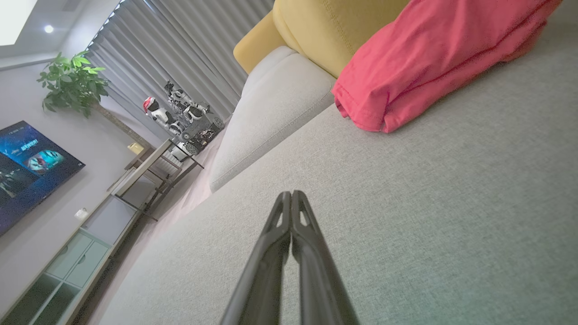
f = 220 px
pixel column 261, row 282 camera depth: 6 centimeters
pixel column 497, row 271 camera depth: 13 centimeters
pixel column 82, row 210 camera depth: 216 centimeters
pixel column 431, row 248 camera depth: 16 centimeters
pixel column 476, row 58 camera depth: 22 centimeters
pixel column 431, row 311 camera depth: 14 centimeters
